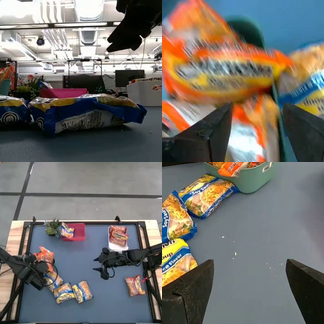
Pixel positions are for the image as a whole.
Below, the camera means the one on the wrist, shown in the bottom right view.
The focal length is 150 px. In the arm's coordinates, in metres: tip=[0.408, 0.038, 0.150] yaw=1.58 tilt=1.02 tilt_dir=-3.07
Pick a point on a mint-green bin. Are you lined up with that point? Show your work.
Mint-green bin: pixel (254, 182)
Going straight down, the gripper lands at: (255, 313)
Gap right in the image ≈ 0.014 m
Gap up in the image ≈ 0.279 m
Image right, in the arm's axes = (cos(yaw), sin(yaw)) = (cos(1.58), sin(1.58)) = (-0.009, 1.000)
Image up, in the arm's axes = (-sin(yaw), cos(yaw)) = (-1.000, -0.009)
Move = gap right * image right + gap up * image up = 0.014 * (-0.009, 1.000) + 0.279 * (-1.000, -0.009) = (-0.279, 0.011) m
Target = tip + move = (0.408, 0.038) + (-0.279, 0.011) = (0.129, 0.049) m
Length of the move = sqrt((-0.279)^2 + 0.011^2) = 0.279 m
Lined up (within 0.02 m)? 0.279 >= 0.02, so no
